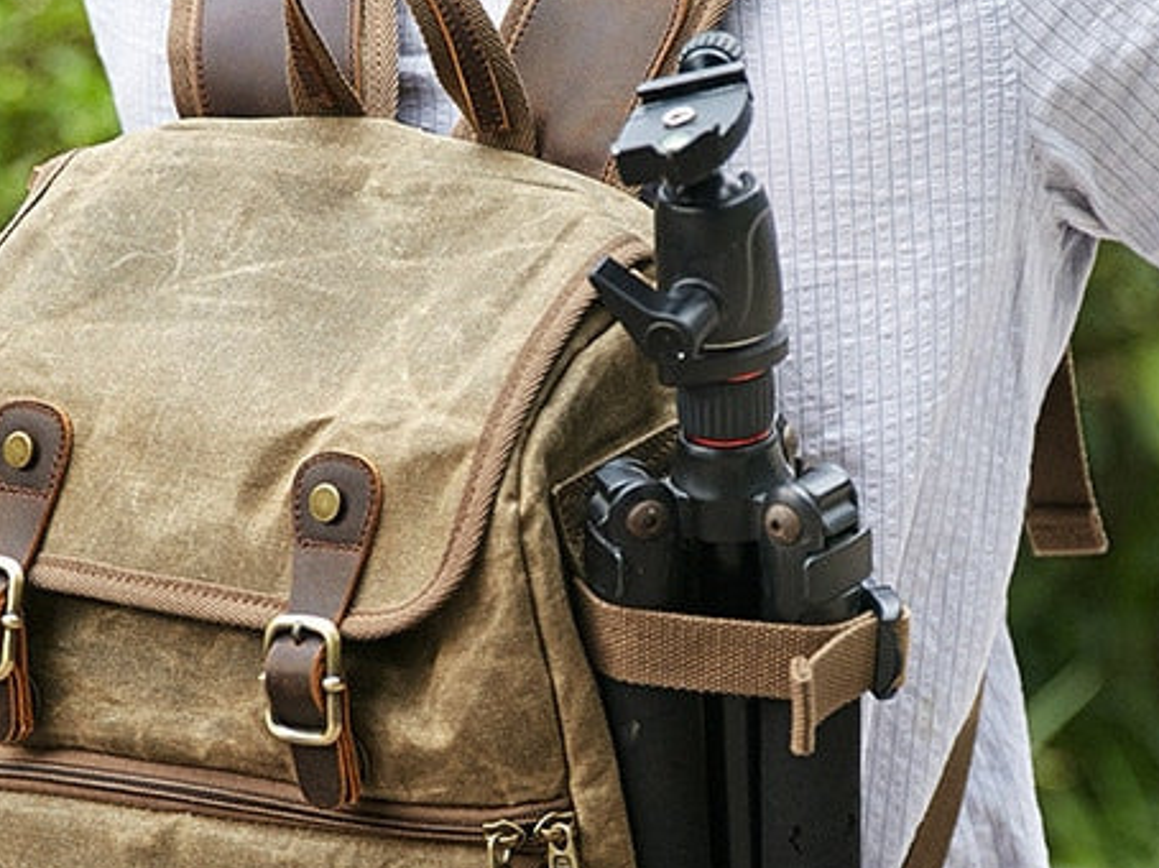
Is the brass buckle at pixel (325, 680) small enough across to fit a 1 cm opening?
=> no
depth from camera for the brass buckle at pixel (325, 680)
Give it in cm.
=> 140
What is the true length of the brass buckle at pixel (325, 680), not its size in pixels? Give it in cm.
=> 4
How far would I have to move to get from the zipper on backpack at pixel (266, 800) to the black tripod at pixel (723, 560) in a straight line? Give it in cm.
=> 17
